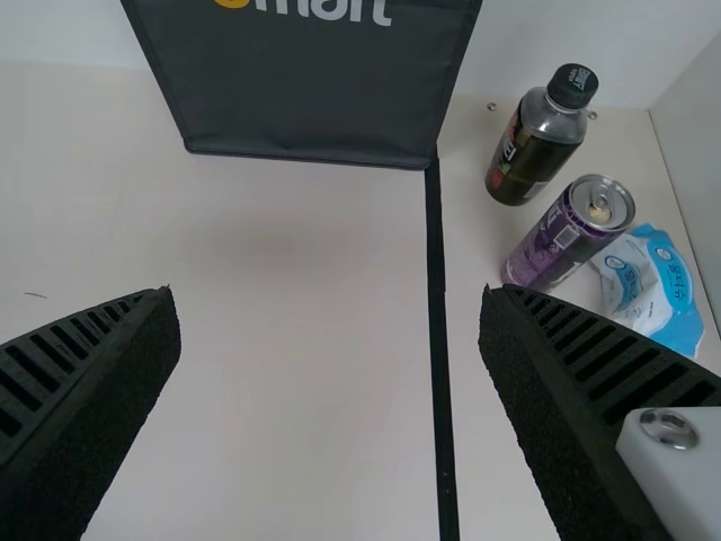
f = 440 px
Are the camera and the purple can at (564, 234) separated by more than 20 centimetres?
yes
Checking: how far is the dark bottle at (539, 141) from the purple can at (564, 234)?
About 11.6 centimetres apart.
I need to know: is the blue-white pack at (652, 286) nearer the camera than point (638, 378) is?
no
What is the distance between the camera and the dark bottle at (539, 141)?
It's 43.0 centimetres away.
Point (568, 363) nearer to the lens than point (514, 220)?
yes
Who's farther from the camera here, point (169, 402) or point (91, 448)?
Farther: point (169, 402)
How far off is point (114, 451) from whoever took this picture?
About 8.3 centimetres from the camera.
